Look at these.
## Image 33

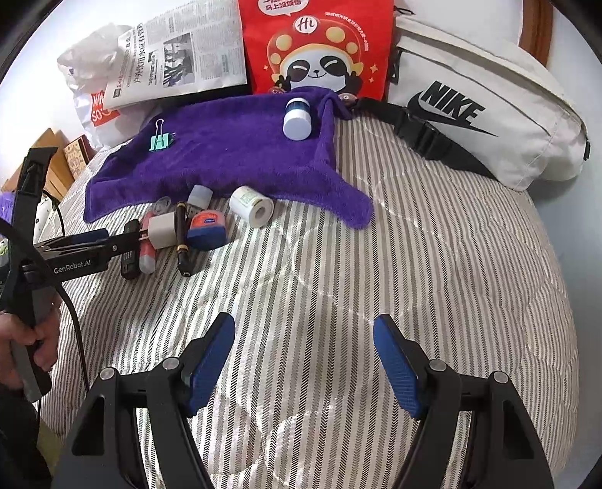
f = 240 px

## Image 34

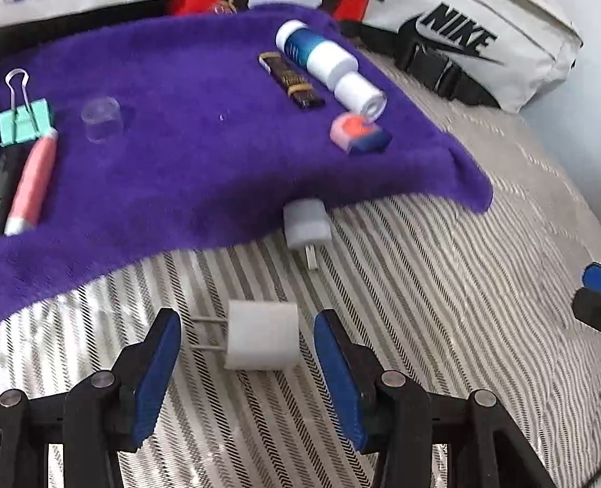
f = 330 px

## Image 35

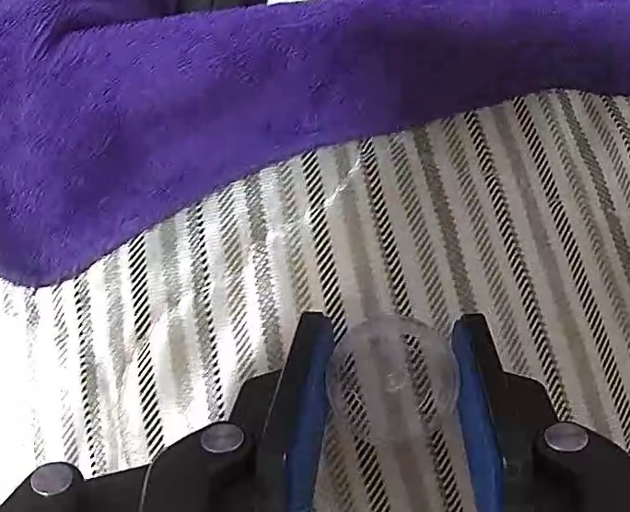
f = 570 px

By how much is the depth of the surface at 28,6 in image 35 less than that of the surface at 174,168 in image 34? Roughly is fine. 6 centimeters
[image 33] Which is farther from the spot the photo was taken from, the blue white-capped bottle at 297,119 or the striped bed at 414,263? the blue white-capped bottle
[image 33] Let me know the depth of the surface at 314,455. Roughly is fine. ~11 centimeters
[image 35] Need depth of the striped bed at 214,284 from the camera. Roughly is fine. ~14 centimeters
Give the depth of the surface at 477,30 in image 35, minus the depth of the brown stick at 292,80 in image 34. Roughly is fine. -11 centimeters
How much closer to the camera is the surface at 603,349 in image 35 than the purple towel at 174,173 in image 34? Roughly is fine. 5 centimeters
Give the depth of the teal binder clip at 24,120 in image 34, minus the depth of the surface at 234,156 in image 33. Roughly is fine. -13 centimeters
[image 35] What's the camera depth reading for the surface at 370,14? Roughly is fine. ~12 centimeters
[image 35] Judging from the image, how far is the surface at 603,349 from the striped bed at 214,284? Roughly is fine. ~10 centimeters
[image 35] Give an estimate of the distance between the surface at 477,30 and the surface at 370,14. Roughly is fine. ~3 centimeters
